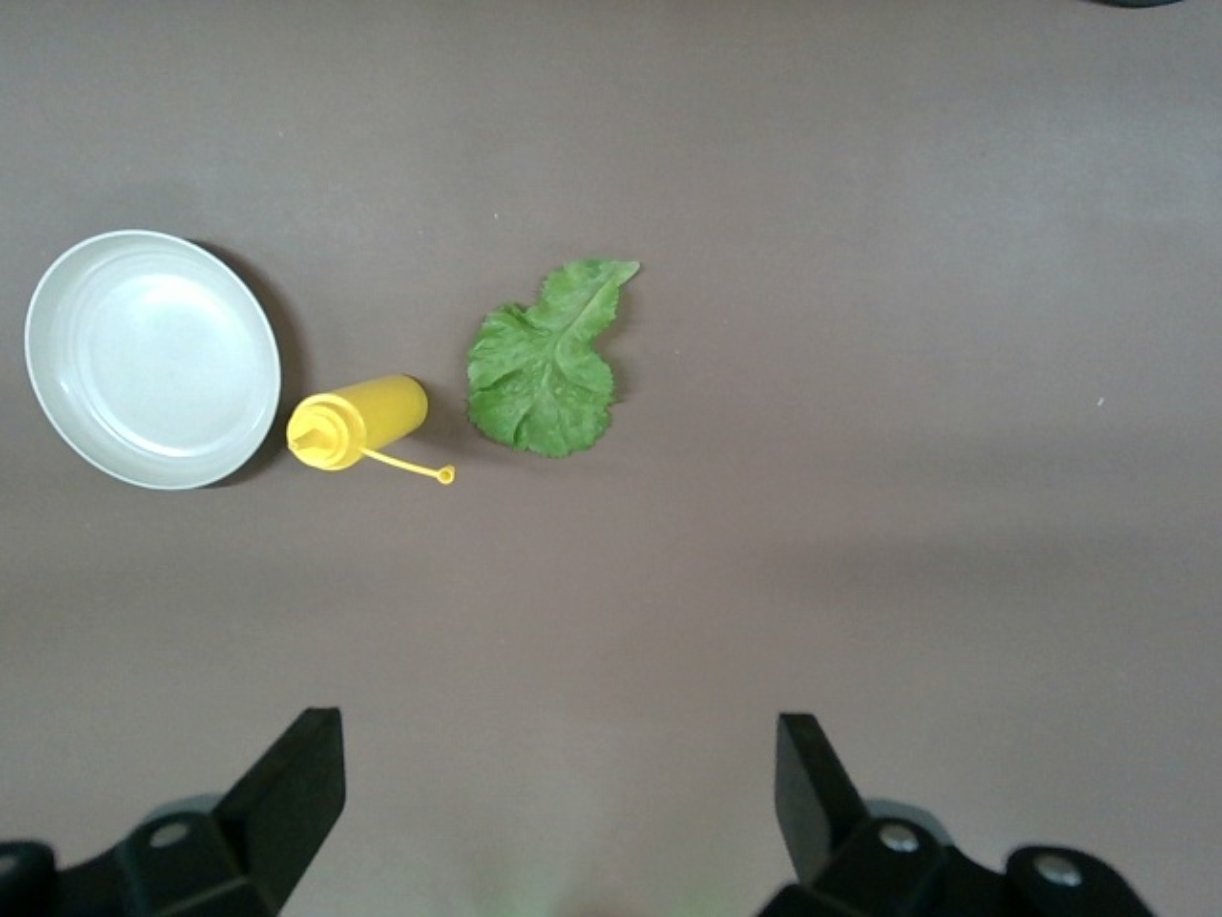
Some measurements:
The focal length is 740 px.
The real width of the plate at (149, 344) is roughly 195mm.
From the viewpoint of this photo, the yellow squeeze bottle at (340, 428) is 440mm away.
A string stretched from the plate at (149, 344) to the yellow squeeze bottle at (340, 428) would measure 254mm.
